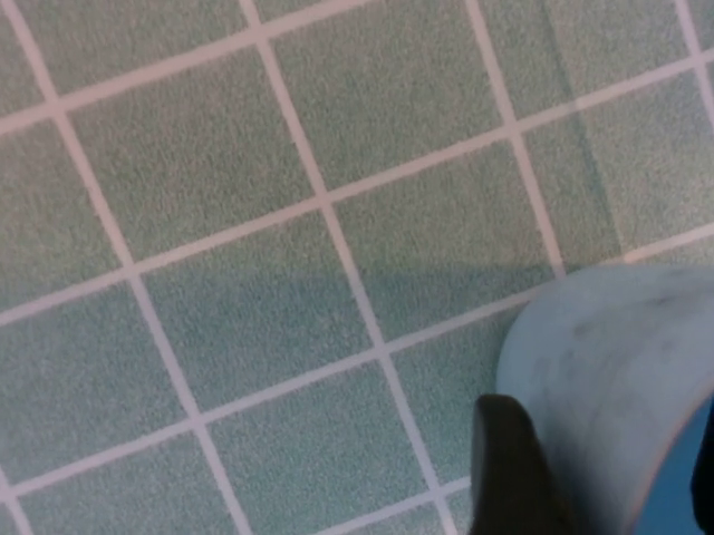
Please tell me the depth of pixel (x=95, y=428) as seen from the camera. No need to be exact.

Pixel (x=95, y=428) sits about 0.18m away.

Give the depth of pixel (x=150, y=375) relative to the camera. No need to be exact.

The depth is 0.18m.

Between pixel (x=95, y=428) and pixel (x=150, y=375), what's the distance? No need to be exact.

About 0.02m, straight-line.

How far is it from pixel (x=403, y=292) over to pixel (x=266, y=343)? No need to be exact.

Just about 0.04m.

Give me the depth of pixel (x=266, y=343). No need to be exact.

The camera is 0.18m from pixel (x=266, y=343).

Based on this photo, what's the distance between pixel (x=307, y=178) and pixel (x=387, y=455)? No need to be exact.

Roughly 0.08m.

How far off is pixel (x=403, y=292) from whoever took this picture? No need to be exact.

I'd estimate 0.18m.

